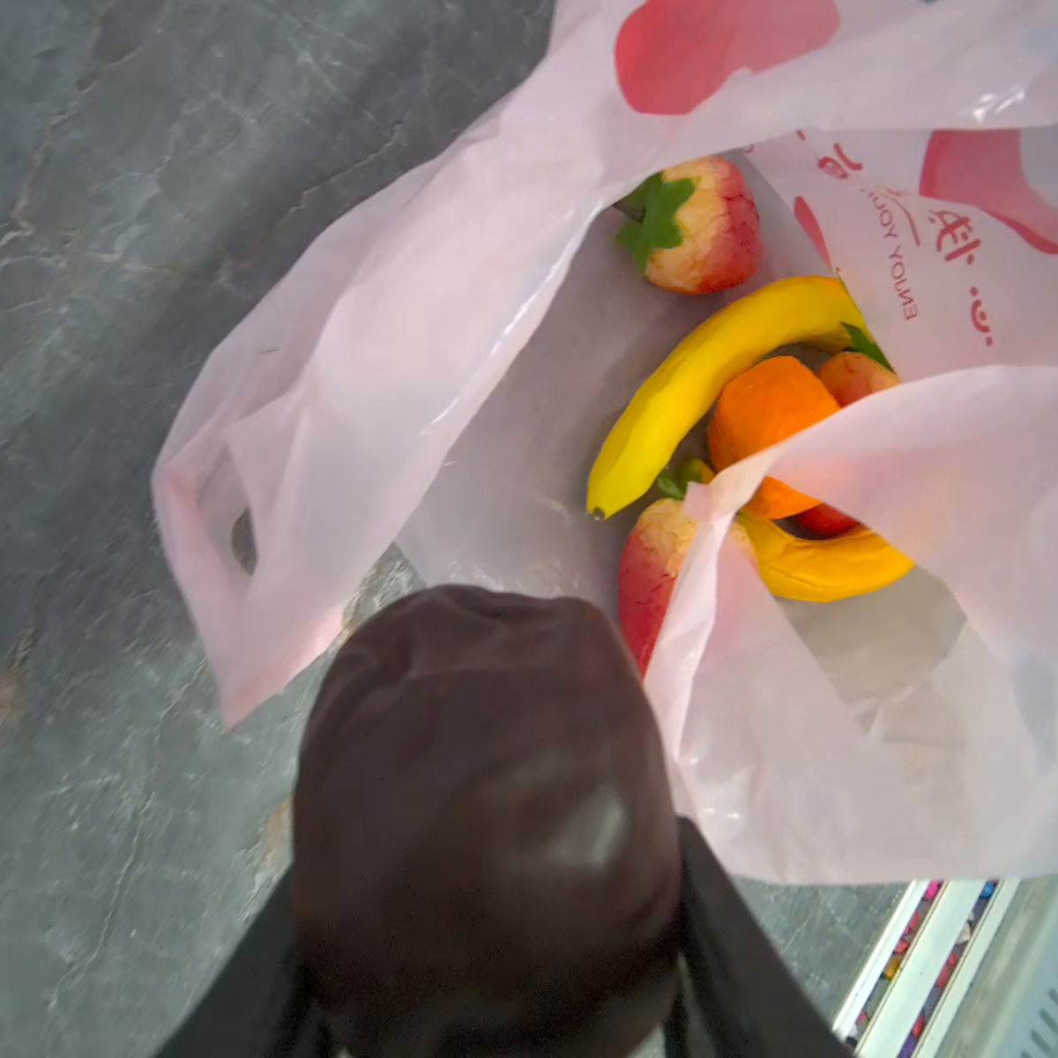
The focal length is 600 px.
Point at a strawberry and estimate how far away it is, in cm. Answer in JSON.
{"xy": [703, 227], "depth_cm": 24.0}
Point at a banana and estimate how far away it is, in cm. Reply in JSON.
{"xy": [707, 376], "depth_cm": 25.0}
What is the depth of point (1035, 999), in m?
0.30
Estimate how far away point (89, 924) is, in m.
0.20
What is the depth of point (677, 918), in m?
0.07
